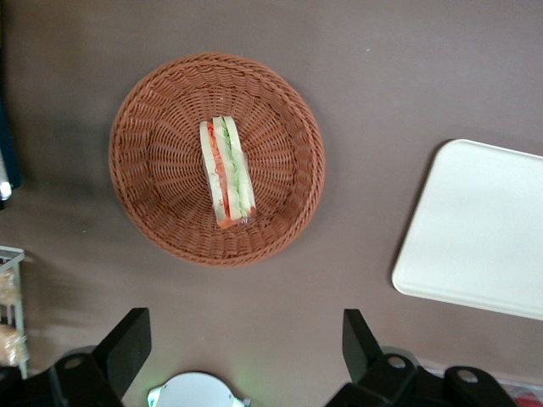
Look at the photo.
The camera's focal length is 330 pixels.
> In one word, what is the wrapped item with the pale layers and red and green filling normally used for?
Eating
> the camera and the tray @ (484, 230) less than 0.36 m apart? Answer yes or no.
No
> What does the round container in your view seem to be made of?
Woven wicker or rattan
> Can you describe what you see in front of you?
I'm looking down at a greyish-brown surface with a round wicker basket holding a wrapped sandwich. A white rectangular tray-like object lies off to the right, and a white rack with packaged items is partly visible at the left edge. My black gripper parts show along the bottom.
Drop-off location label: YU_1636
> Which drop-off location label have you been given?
The drop-off location label is YU_1636.
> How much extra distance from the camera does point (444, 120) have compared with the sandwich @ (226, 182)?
Around 0.067 m
